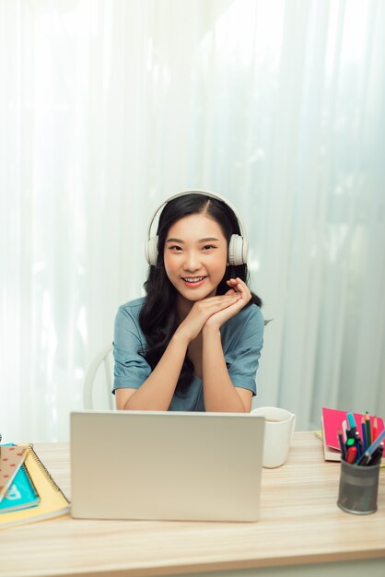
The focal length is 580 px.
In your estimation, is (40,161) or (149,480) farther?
(40,161)

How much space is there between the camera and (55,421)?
2.32 meters

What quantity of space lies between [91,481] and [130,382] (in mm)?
477

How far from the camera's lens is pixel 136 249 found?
7.36 feet

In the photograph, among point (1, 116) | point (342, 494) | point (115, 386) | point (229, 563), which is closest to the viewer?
point (229, 563)

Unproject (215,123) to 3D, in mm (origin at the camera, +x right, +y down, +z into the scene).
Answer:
(91, -641, 2270)

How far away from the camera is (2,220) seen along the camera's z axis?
7.02ft

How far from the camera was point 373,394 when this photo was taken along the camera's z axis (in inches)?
103

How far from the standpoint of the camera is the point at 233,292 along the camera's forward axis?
152 cm

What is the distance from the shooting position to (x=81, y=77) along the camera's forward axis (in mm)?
2131

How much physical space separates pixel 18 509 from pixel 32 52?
1666 millimetres

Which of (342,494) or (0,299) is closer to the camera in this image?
(342,494)

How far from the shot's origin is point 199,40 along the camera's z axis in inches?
86.5

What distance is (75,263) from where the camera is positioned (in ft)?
7.32

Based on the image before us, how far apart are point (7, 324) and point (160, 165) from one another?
0.84 metres

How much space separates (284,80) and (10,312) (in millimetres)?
1371

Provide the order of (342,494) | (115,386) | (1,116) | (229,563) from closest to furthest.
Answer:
(229,563) → (342,494) → (115,386) → (1,116)

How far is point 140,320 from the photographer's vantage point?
4.98ft

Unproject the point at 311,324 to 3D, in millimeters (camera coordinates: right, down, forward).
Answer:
(501, 153, 2455)

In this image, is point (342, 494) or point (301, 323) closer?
point (342, 494)

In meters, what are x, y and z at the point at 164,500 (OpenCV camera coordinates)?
(-0.04, 0.34, 0.93)

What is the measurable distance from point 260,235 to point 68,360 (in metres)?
0.91

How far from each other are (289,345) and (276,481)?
1.39 metres
